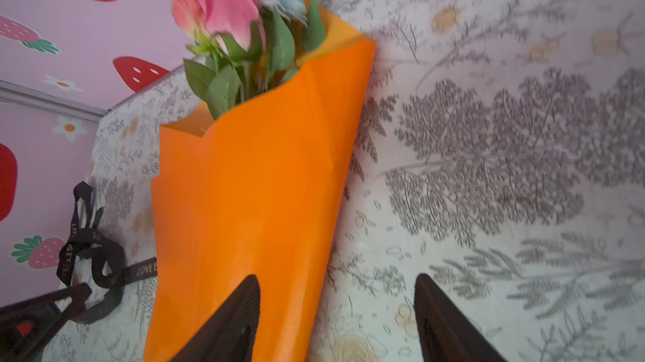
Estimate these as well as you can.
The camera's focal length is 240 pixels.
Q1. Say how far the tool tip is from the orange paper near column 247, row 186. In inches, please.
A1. It's 5.3 in.

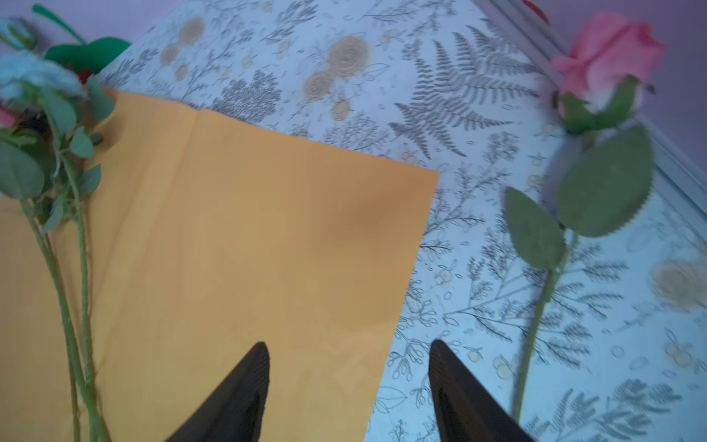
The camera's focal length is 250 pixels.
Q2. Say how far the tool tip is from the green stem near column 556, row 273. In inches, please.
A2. It's 6.2 in.

